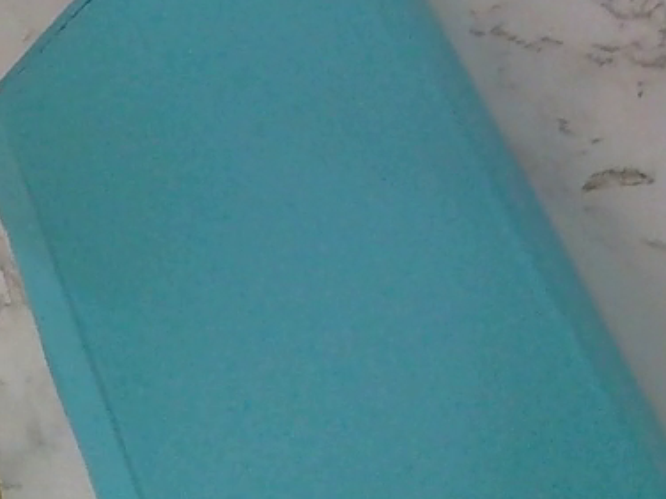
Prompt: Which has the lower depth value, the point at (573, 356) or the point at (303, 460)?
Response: The point at (573, 356)

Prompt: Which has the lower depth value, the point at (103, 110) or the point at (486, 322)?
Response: The point at (486, 322)

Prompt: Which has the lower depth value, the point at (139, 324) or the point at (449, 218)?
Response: The point at (449, 218)

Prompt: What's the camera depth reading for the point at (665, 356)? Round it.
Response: 0.15 metres

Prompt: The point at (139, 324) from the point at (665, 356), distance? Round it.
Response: 0.13 metres

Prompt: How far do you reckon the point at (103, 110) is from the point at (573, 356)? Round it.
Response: 0.13 metres

